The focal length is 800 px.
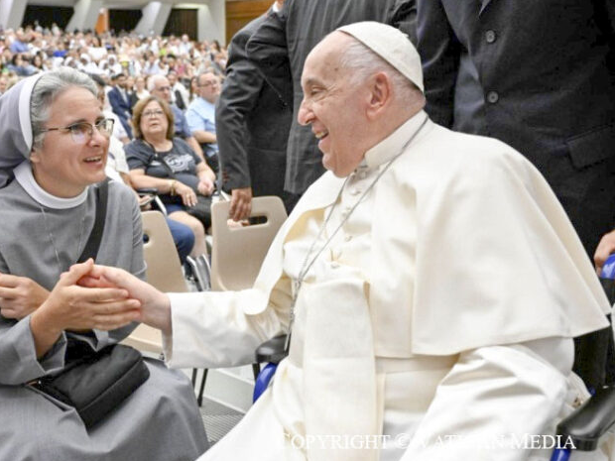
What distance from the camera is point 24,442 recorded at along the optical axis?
1.72 metres

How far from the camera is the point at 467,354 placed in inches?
52.1

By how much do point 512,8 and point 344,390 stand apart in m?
0.95

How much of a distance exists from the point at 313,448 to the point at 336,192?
54 cm

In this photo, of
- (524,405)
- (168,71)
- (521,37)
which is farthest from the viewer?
(168,71)

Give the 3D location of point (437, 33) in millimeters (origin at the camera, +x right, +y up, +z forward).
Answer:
(321, 486, 1979)

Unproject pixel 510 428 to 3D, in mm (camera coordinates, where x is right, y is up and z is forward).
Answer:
(302, -296, 1202)

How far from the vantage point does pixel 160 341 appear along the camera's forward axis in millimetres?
2775

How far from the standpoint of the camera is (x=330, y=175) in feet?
5.62

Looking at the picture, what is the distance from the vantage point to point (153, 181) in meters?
5.40

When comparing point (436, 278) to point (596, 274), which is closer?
point (436, 278)

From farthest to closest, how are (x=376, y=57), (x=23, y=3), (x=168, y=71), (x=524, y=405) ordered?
1. (x=23, y=3)
2. (x=168, y=71)
3. (x=376, y=57)
4. (x=524, y=405)

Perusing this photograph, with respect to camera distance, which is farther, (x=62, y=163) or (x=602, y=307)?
(x=62, y=163)

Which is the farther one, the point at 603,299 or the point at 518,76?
the point at 518,76

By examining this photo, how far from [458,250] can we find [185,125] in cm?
599

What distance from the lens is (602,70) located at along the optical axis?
1797 mm

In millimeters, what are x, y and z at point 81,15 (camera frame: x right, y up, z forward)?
(-8929, 8520, 31339)

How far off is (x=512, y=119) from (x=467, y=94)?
0.15 m

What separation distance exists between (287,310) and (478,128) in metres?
0.64

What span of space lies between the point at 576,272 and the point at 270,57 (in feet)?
6.66

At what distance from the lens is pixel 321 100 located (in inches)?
58.7

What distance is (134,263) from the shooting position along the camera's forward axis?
211 cm

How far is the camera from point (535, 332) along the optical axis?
128 centimetres
